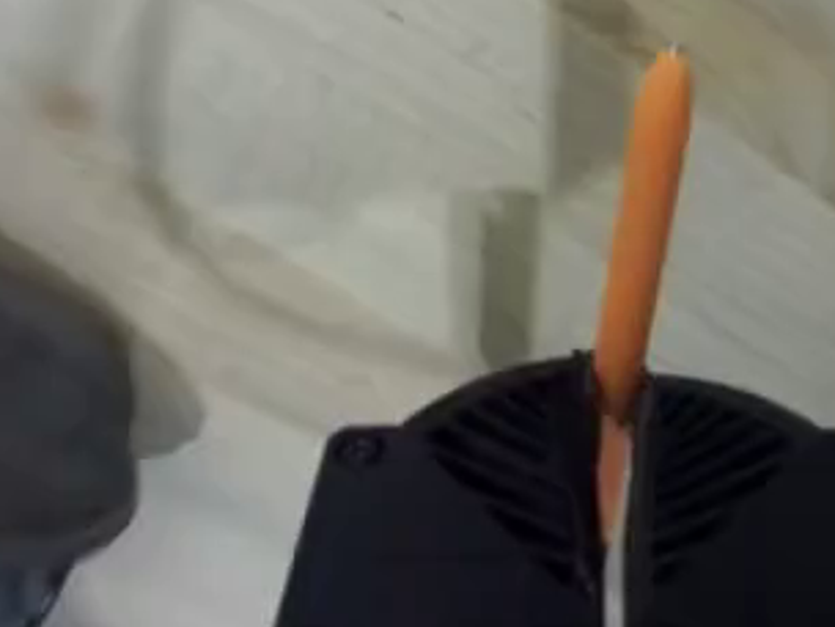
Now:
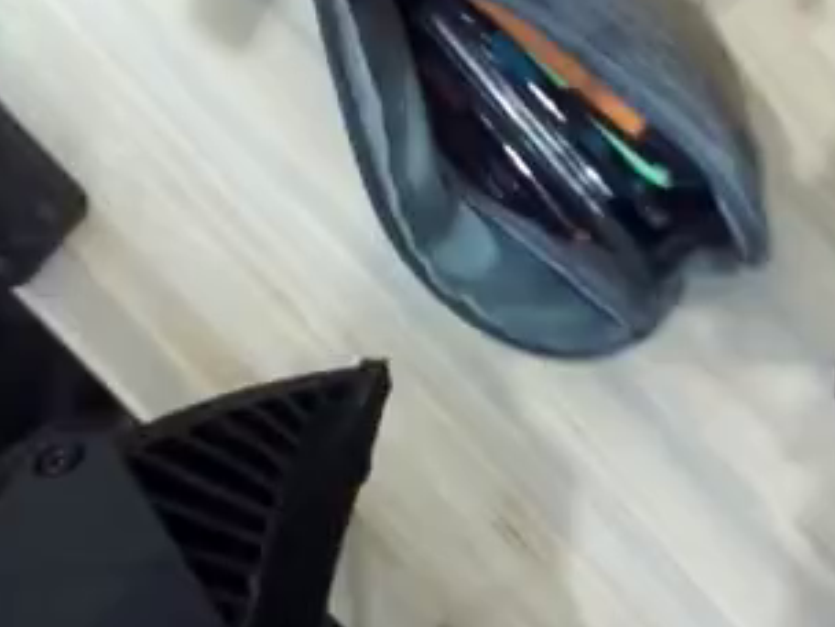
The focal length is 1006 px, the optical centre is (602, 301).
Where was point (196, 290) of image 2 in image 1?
out of view
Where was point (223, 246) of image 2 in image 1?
out of view
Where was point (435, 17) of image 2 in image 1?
out of view
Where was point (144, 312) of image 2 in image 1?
out of view
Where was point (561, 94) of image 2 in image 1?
out of view
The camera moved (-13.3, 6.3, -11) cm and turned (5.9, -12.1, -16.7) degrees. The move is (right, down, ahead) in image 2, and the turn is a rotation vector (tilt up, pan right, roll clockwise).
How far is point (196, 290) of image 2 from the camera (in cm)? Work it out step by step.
Same point in image 1: out of view, so can't triangulate
Depth ~ 46.9 cm
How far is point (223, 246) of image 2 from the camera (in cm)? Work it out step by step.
Same point in image 1: out of view, so can't triangulate
Depth ~ 45.7 cm
